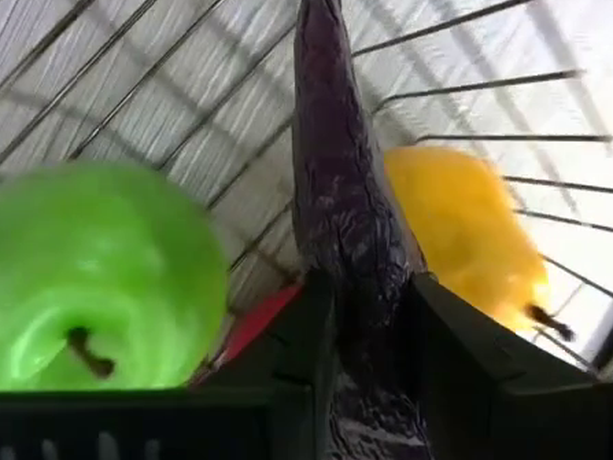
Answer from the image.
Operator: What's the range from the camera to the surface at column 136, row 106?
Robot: About 17.0 cm.
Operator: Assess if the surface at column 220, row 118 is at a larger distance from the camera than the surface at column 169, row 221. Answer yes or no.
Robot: Yes.
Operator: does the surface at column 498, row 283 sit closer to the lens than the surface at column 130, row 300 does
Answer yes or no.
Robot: No.
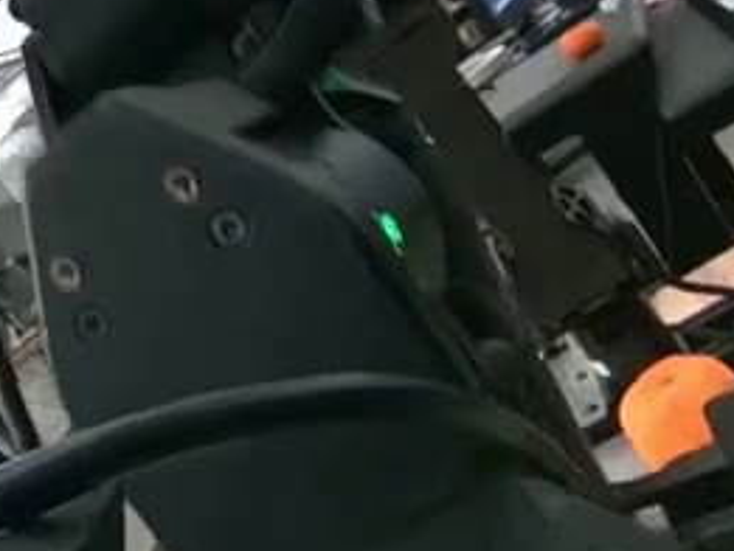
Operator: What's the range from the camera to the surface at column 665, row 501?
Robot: About 22.7 cm.
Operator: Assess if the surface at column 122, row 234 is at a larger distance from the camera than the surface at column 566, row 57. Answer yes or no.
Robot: No.
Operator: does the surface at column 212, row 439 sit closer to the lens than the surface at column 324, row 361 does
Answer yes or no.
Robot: Yes.
